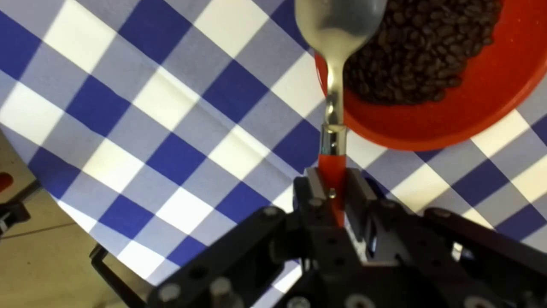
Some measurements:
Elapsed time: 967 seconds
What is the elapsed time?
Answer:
967 seconds.
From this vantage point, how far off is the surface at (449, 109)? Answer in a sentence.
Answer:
Relative to the camera, the surface at (449, 109) sits at a depth of 252 millimetres.
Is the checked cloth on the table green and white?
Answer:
No, it is blue and white.
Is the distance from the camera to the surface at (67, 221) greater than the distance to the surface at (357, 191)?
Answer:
yes
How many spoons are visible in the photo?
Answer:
One.
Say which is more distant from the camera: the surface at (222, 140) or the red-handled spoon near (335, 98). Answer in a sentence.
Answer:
Of the surface at (222, 140) and the red-handled spoon near (335, 98), the one with the larger depth is the surface at (222, 140).
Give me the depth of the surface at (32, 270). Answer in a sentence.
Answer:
The camera sees the surface at (32, 270) at a depth of 1406 millimetres.
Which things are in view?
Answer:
A spoon, a red bowl, coffee beans, a checked cloth and a black gripper.
